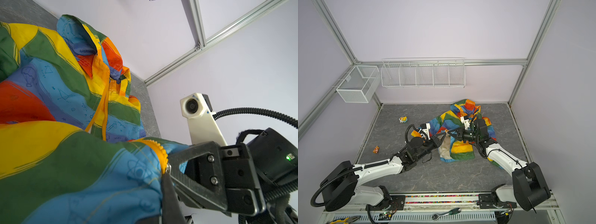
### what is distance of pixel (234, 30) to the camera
It's 623 millimetres away.

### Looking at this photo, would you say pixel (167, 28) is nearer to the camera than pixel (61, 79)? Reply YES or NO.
NO

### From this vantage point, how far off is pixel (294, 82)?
489 millimetres, roughly.

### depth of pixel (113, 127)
That's 377 millimetres.

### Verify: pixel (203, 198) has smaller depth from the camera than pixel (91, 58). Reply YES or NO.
YES

